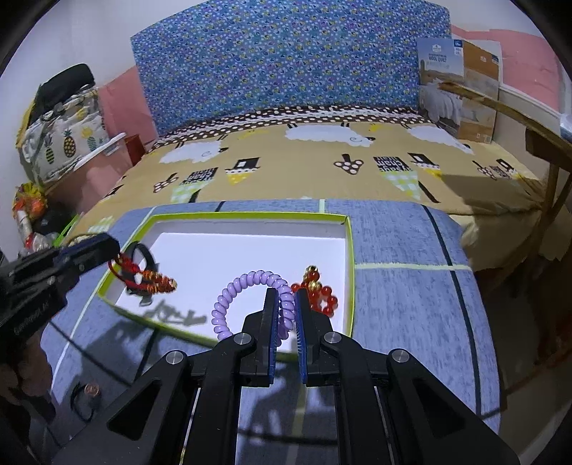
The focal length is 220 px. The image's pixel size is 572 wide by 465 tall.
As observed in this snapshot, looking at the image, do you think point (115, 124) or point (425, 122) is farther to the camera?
point (115, 124)

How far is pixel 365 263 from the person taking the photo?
22.3 centimetres

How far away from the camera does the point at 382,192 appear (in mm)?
431

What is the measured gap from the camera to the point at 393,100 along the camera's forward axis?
3.226 ft

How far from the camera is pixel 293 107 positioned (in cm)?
108.4

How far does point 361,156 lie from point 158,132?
131.9 centimetres

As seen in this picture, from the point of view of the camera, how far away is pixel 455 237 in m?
0.225

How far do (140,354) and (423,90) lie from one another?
149.9 centimetres

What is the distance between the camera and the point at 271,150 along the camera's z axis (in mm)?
683

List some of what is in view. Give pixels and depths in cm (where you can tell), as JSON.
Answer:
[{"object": "blue-grey checked cloth", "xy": [393, 304], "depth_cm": 18.3}, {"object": "lilac plastic spiral band", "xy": [250, 277]}]

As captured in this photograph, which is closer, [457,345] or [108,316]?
[457,345]

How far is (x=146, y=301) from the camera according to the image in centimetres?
21.7

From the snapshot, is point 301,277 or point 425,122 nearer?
point 301,277

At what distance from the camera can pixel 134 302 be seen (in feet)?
0.711

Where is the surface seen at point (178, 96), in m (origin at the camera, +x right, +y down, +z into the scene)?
(-0.647, -0.882, 1.025)

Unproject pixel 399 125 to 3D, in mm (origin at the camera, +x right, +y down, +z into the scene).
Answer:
(537, -535, 827)

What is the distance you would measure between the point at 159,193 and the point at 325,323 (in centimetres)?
62.6

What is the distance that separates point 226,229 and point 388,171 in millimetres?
438
